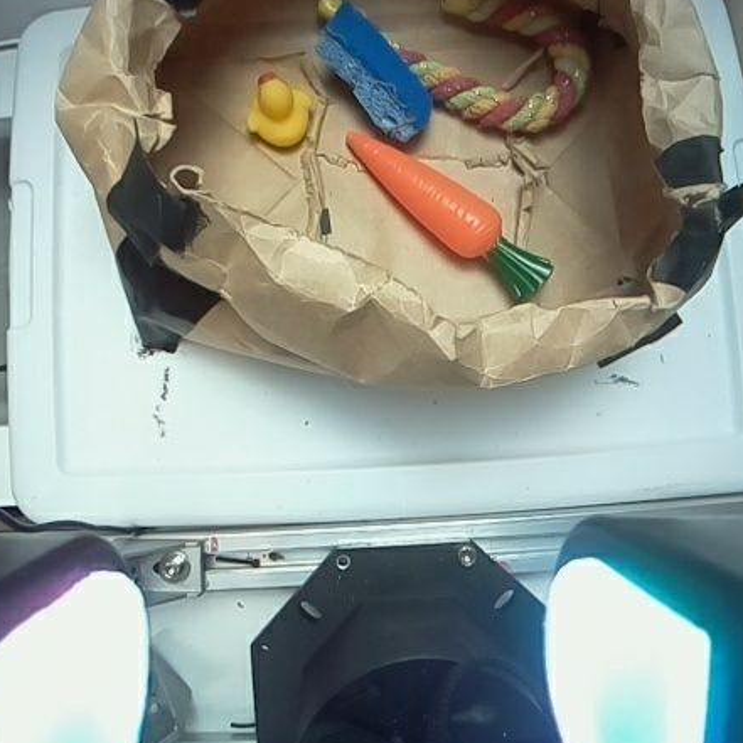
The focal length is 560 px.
Pick the item nearer the photo's right edge: the white lid or the yellow duck?
A) the white lid
B) the yellow duck
=> A) the white lid
Knock the orange carrot into the yellow duck: which way does the yellow duck go on camera, right or left?
A) left
B) right
=> A) left
